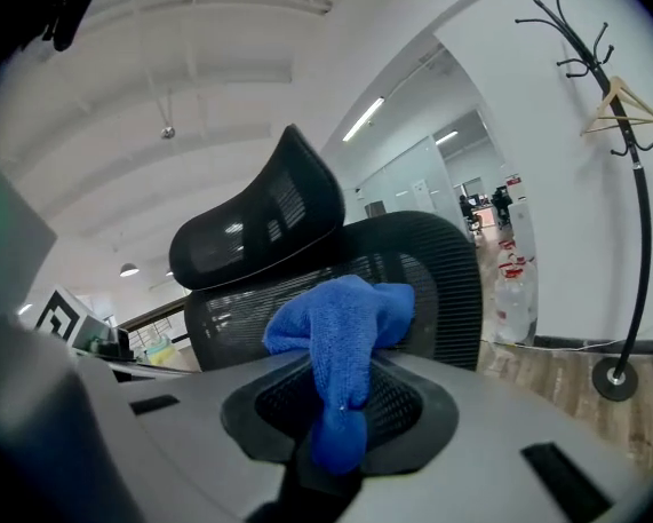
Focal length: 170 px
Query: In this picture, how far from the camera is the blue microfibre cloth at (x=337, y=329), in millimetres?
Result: Roughly 83 mm from the viewpoint.
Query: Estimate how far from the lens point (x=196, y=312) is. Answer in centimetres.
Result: I'd say 31.8 cm.
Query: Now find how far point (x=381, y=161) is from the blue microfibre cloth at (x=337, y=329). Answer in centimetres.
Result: Looks like 414.9 cm.
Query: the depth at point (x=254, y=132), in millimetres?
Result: Roughly 2888 mm from the viewpoint.
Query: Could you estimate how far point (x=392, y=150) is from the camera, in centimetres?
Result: Point (x=392, y=150) sits about 299.7 cm away.
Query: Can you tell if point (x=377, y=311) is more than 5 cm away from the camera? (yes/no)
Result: Yes.
